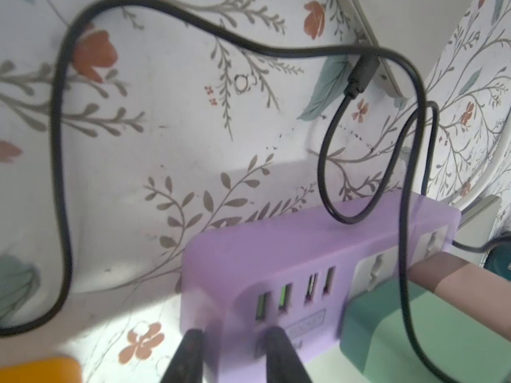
- How far apart sideways are the gripper tips and the strip at (x=294, y=256), and in what direction? Reply in plain English.
- The sideways correction needed to align the end effector with the strip at (x=294, y=256) is 1.7 centimetres right.
- How much more forward travel do the fingers need to be level with the strip at (x=294, y=256)? Reply in plain English.
- The approach depth from the fingertips to the strip at (x=294, y=256) is about 1.1 centimetres.
